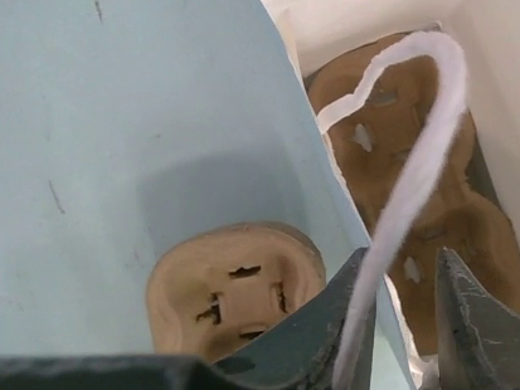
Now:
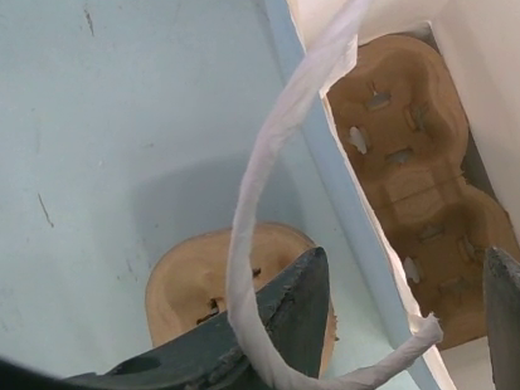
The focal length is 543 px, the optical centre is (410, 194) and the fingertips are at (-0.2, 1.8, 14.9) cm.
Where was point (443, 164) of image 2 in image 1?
[448, 168]
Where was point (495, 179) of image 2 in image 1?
[499, 186]
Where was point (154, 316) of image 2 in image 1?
[154, 314]
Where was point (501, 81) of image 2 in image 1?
[507, 94]
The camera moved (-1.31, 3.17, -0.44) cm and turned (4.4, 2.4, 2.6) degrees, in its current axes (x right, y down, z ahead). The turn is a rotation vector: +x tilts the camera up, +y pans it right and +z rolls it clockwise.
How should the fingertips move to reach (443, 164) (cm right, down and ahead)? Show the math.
Match in image 1: (448, 168)
Lens distortion: small
With the camera's turn undone = (448, 168) rotated by (-4.4, -2.4, -2.6) degrees = (425, 209)
Shift in y = 209 − 164 = 45 px
Pixels from centre = 209 − 194 = 15 px
Depth = (focal length × move down − pixels from centre × move ahead) / shift = (543 × 3.17 − 15 × (-0.44)) / 45 = (1721.31 − (-6.6)) / 45 = 1727.91 / 45 = 38.4 cm
Right of the camera = (x − centre x) × depth / focal length = (443 − 410) × 38.4 / 543 = 2.3 cm
Down from the camera = (y − centre y) × depth / focal length = (164 − 194) × 38.4 / 543 = -2.1 cm
Offset = (right, down, depth) − fingertips = (2.3, -2.1, 38.4) − (-0.2, 1.8, 14.9) = (2.5, -3.9, 23.5) cm
If I closed now, would that point be between the fingertips? no
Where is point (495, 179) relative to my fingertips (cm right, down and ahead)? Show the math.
Match in image 1: (499, 186)
Lens distortion: small
With the camera's turn undone = (499, 186) rotated by (-4.4, -2.4, -2.6) degrees = (476, 224)
Shift in y = 224 − 179 = 45 px
Pixels from centre = 224 − 194 = 30 px
Depth = (focal length × move down − pixels from centre × move ahead) / shift = (543 × 3.17 − 30 × (-0.44)) / 45 = (1721.31 − (-13.2)) / 45 = 1734.51 / 45 = 38.5 cm
Right of the camera = (x − centre x) × depth / focal length = (495 − 410) × 38.5 / 543 = 6.0 cm
Down from the camera = (y − centre y) × depth / focal length = (179 − 194) × 38.5 / 543 = -1.1 cm
Offset = (right, down, depth) − fingertips = (6.0, -1.1, 38.5) − (-0.2, 1.8, 14.9) = (6.2, -2.9, 23.6) cm
If I closed now, would that point be between the fingertips? no
